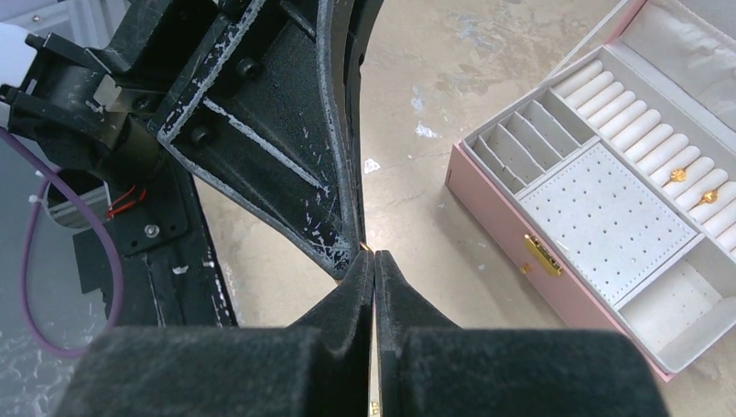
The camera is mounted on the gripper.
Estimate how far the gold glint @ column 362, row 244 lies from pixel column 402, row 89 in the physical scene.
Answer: About 337 mm apart.
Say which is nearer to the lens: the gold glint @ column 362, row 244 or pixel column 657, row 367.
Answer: That's the gold glint @ column 362, row 244.
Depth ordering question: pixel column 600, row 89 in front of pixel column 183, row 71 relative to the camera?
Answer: No.
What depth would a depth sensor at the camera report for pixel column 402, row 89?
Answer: The camera is 451 mm from pixel column 402, row 89.
